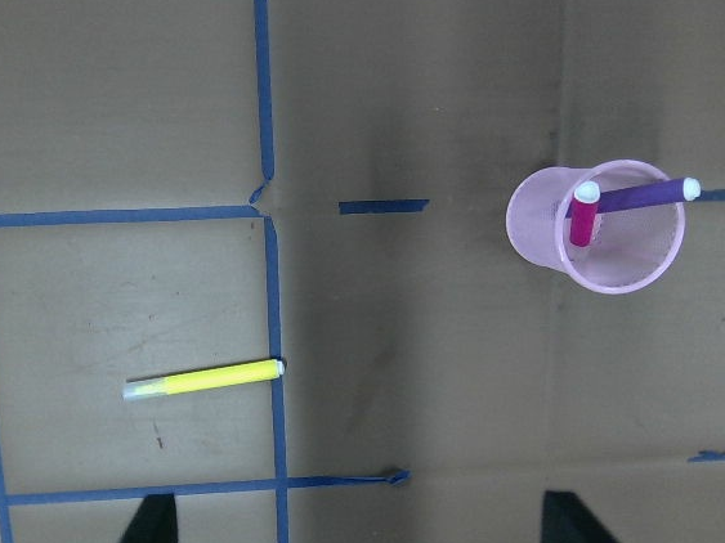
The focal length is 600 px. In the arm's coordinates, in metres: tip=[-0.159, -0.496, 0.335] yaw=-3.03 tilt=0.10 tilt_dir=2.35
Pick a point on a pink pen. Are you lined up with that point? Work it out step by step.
Pink pen: at (586, 194)
Going straight down, the gripper lands at: (306, 279)
Gap right in the image ≈ 0.174 m
Gap up in the image ≈ 0.071 m
Image right, in the arm's axes = (cos(yaw), sin(yaw)) = (cos(-3.03), sin(-3.03)) = (-0.994, -0.111)
Image up, in the arm's axes = (-sin(yaw), cos(yaw)) = (0.111, -0.994)
Move = gap right × image right + gap up × image up = 0.174 × (-0.994, -0.111) + 0.071 × (0.111, -0.994) = (-0.165, -0.090) m
Goal = tip + move = (-0.159, -0.496) + (-0.165, -0.090) = (-0.324, -0.586) m
Distance to move = √((-0.165)² + (-0.090)²) = 0.188 m
Lined up (within 0.02 m)? 0.188 ≥ 0.02, so no
